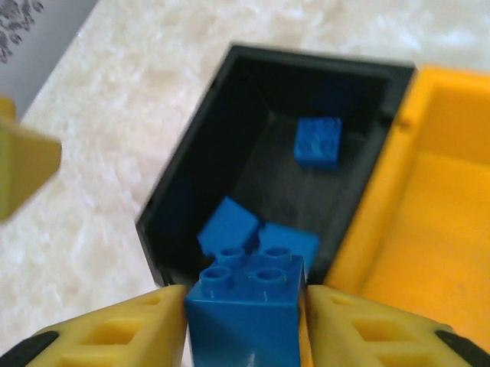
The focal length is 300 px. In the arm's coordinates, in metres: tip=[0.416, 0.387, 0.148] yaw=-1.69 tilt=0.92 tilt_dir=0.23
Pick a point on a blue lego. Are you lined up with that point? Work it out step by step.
Blue lego: pixel (245, 317)
Spot straight below the gripper: (247, 300)
Error right in the image ≈ 0.003 m
Error up in the image ≈ -0.005 m
Image right, in the arm's axes = (cos(yaw), sin(yaw)) = (cos(-1.69), sin(-1.69)) = (-0.119, -0.993)
Image up, in the arm's axes = (-sin(yaw), cos(yaw)) = (0.993, -0.119)
Move = error right × image right + error up × image up = 0.003 × (-0.119, -0.993) + (-0.005) × (0.993, -0.119) = (-0.005, -0.002) m
New position = tip + move = (0.416, 0.387) + (-0.005, -0.002) = (0.411, 0.385) m
Distance to move = √((-0.005)² + (-0.002)²) = 0.005 m
Lined up (within 0.02 m)? 0.005 < 0.02, so yes
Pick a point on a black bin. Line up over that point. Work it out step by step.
Black bin: pixel (191, 176)
Spot straight below the gripper: (247, 300)
Error right in the image ≈ -0.070 m
Error up in the image ≈ 0.082 m
Image right, in the arm's axes = (cos(yaw), sin(yaw)) = (cos(-1.69), sin(-1.69)) = (-0.119, -0.993)
Image up, in the arm's axes = (-sin(yaw), cos(yaw)) = (0.993, -0.119)
Move = error right × image right + error up × image up = -0.070 × (-0.119, -0.993) + 0.082 × (0.993, -0.119) = (0.090, 0.060) m
New position = tip + move = (0.416, 0.387) + (0.090, 0.060) = (0.506, 0.447) m
Distance to move = √(0.090² + 0.060²) = 0.108 m
Lined up already (within 0.02 m)? 0.108 ≥ 0.02, so no
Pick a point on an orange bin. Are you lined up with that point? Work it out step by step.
Orange bin: pixel (429, 229)
Spot straight below the gripper: (247, 300)
Error right in the image ≈ 0.072 m
Error up in the image ≈ 0.044 m
Image right, in the arm's axes = (cos(yaw), sin(yaw)) = (cos(-1.69), sin(-1.69)) = (-0.119, -0.993)
Image up, in the arm's axes = (-sin(yaw), cos(yaw)) = (0.993, -0.119)
Move = error right × image right + error up × image up = 0.072 × (-0.119, -0.993) + 0.044 × (0.993, -0.119) = (0.035, -0.077) m
New position = tip + move = (0.416, 0.387) + (0.035, -0.077) = (0.451, 0.310) m
Distance to move = √(0.035² + (-0.077)²) = 0.085 m
Lined up (within 0.02 m)? 0.085 ≥ 0.02, so no
